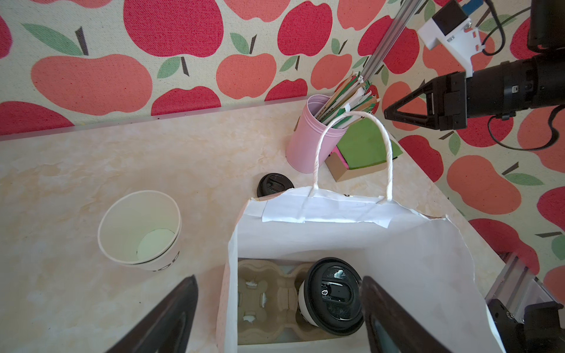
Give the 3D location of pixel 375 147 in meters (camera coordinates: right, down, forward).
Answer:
(0.278, -0.067, 0.567)

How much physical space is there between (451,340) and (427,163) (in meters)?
0.70

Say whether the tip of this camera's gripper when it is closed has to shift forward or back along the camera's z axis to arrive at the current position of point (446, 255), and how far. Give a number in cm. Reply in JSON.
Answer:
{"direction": "forward", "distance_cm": 10.5}

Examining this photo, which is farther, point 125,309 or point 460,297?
point 125,309

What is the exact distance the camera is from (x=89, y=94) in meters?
0.39

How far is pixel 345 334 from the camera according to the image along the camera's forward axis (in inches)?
9.54

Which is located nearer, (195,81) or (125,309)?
(125,309)

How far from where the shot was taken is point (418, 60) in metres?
0.68

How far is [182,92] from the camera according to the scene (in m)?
0.48

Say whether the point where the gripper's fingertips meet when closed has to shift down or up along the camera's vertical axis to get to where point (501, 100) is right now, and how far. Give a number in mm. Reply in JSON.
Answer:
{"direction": "up", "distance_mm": 124}

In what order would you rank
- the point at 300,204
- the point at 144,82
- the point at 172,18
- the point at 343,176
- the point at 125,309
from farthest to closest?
1. the point at 343,176
2. the point at 144,82
3. the point at 172,18
4. the point at 125,309
5. the point at 300,204

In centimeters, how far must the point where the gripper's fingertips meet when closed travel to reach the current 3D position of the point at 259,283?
27.0

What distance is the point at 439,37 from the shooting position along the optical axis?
0.780ft

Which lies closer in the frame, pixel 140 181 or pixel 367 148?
pixel 140 181

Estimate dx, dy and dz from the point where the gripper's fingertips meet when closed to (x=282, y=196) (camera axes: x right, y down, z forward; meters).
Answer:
(0.003, -0.033, 0.067)

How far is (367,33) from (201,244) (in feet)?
2.52

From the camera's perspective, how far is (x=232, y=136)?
519mm

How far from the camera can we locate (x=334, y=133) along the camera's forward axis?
415mm

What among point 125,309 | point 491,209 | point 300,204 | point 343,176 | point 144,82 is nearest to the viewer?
point 300,204

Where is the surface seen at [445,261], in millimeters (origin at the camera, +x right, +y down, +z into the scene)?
(170, 84, 200)

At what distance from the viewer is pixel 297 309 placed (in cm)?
32.4

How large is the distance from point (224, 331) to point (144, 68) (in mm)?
472

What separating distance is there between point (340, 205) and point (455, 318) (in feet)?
0.48

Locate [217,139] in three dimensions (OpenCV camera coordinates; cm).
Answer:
(-15.6, -8.0, 50.4)

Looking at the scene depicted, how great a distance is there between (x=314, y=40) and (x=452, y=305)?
60.8 cm

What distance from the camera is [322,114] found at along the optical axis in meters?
0.43

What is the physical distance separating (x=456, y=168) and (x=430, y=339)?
82.3 cm
